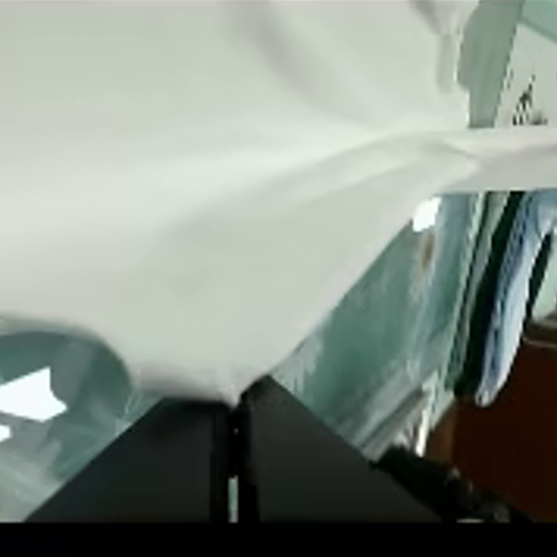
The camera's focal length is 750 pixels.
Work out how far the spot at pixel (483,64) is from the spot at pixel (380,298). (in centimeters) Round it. 30
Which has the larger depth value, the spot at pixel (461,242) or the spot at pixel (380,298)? spot at pixel (461,242)
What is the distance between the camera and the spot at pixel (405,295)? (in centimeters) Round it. 78
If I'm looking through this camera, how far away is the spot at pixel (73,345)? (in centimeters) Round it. 33
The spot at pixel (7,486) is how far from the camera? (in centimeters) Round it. 32
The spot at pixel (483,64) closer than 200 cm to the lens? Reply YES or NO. YES
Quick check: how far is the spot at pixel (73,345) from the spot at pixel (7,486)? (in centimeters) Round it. 7
